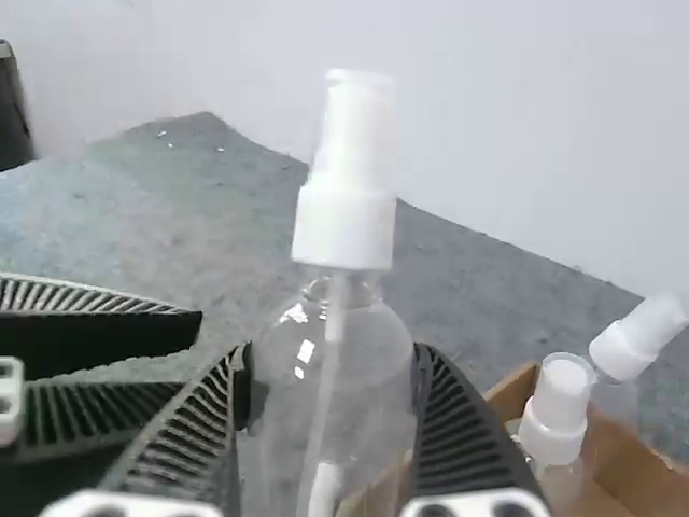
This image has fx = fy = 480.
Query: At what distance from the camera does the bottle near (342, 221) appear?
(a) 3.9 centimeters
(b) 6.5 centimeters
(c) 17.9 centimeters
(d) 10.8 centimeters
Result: d
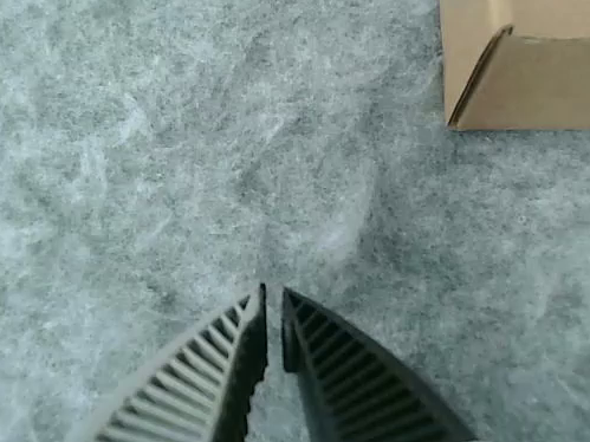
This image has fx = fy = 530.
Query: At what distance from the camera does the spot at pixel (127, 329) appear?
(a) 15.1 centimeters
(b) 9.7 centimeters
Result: a
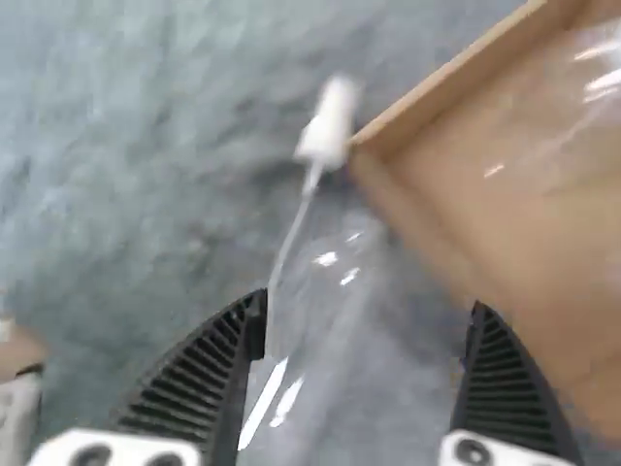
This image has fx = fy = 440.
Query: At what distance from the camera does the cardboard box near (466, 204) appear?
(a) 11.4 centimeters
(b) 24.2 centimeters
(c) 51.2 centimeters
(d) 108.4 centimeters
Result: b
